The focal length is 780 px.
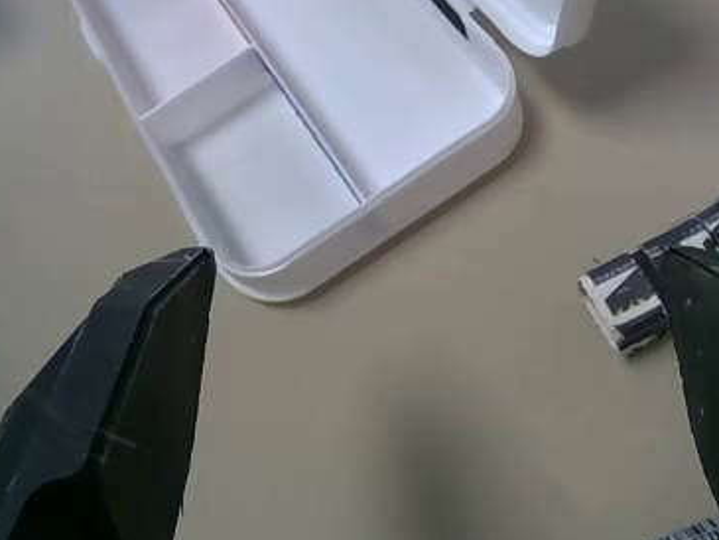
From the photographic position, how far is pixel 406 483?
0.541 ft

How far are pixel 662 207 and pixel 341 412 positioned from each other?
3.40 inches

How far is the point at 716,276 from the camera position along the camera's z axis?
0.104 m

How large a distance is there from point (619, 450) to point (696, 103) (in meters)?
0.086

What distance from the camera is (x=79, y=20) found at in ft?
0.822

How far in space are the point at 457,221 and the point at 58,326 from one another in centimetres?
10.7

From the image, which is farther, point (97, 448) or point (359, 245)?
point (359, 245)

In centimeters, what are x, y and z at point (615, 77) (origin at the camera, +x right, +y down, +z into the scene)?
(6.5, -4.9, 19.2)

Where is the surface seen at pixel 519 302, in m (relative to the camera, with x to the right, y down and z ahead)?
(0.036, 0.007, 0.175)

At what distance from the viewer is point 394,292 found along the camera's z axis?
0.184m

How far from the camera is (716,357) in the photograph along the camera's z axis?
10.3 cm

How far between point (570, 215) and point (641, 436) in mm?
53

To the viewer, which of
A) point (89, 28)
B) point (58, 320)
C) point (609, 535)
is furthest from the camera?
point (89, 28)

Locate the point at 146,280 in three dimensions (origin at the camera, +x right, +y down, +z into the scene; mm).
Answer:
(-29, 1, 106)

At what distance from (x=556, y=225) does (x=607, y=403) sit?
4.3 centimetres

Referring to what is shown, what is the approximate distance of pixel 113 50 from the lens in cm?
23.4

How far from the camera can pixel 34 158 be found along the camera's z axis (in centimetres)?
23.1

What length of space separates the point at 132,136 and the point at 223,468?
10.2 cm

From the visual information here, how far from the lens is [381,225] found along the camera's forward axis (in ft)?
0.602

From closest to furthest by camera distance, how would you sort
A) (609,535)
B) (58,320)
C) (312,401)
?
(609,535) → (312,401) → (58,320)

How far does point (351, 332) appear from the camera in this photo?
0.599 ft

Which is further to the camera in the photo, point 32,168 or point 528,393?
point 32,168
